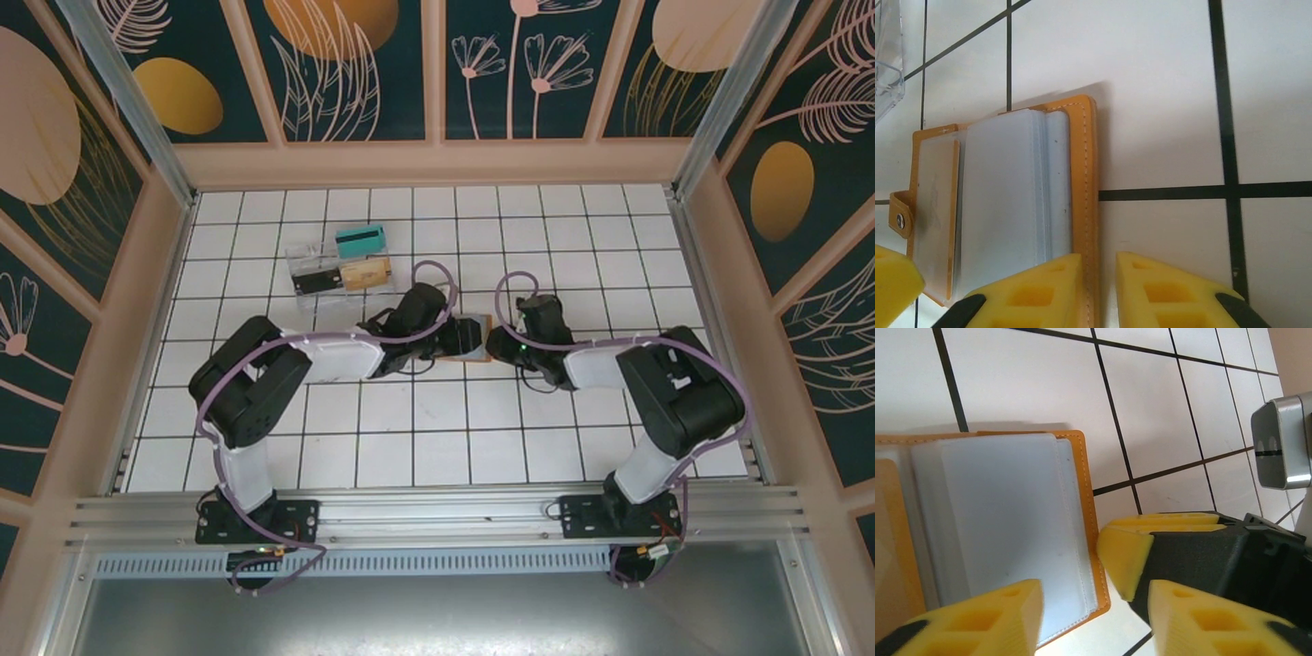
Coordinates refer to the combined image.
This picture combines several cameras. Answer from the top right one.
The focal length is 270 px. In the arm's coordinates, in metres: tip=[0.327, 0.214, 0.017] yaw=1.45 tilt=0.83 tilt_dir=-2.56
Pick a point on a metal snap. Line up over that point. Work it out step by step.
Metal snap: pixel (901, 220)
Where the gripper would land: (1100, 266)
Error right in the picture ≈ -0.143 m
Error up in the picture ≈ 0.013 m
Picture right, in the arm's axes = (cos(yaw), sin(yaw)) = (cos(1.45), sin(1.45)) = (0.121, 0.993)
Picture up, in the arm's axes = (-sin(yaw), cos(yaw)) = (-0.993, 0.121)
Move = error right × picture right + error up × picture up = -0.143 × (0.121, 0.993) + 0.013 × (-0.993, 0.121) = (-0.030, -0.140) m
Goal = tip + move = (0.327, 0.214) + (-0.030, -0.140) = (0.297, 0.074) m
Length of the move = √((-0.030)² + (-0.140)²) = 0.143 m
Lined up already (within 0.02 m)? 0.143 ≥ 0.02, so no
